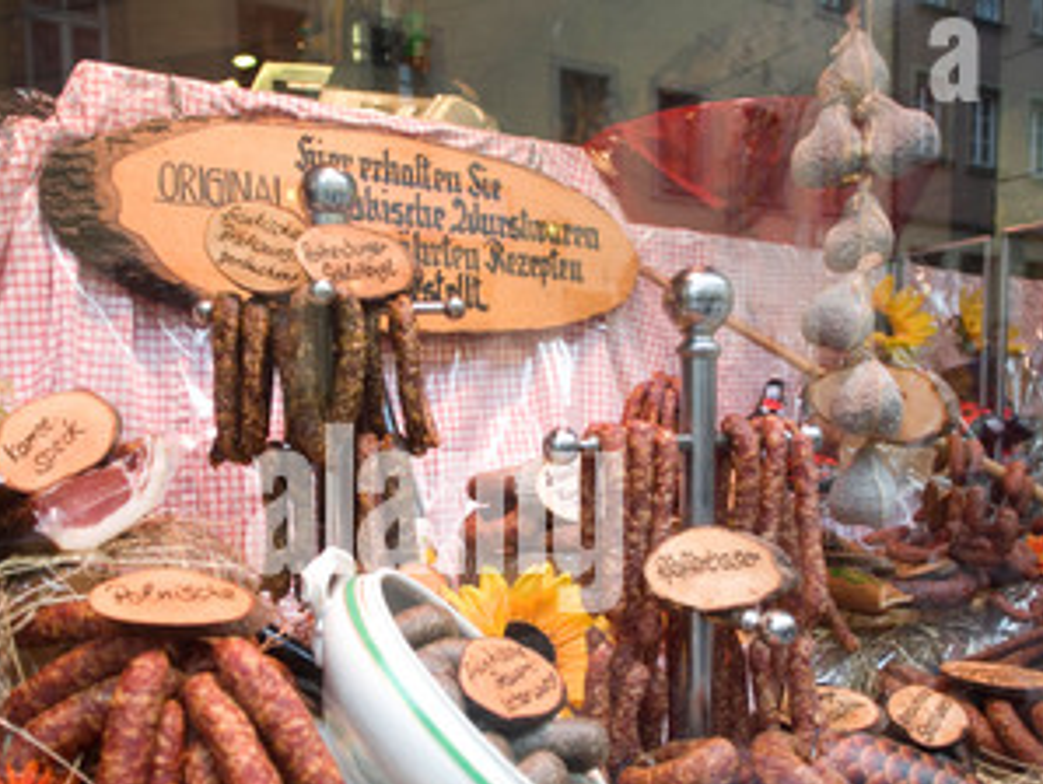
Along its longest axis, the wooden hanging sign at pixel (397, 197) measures 95.5 centimetres.
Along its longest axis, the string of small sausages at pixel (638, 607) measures 41.1 centimetres.
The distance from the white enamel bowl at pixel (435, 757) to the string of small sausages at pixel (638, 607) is 39.7 centimetres.
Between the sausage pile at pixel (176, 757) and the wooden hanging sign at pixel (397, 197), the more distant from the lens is the wooden hanging sign.
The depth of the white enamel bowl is 103.2 centimetres.
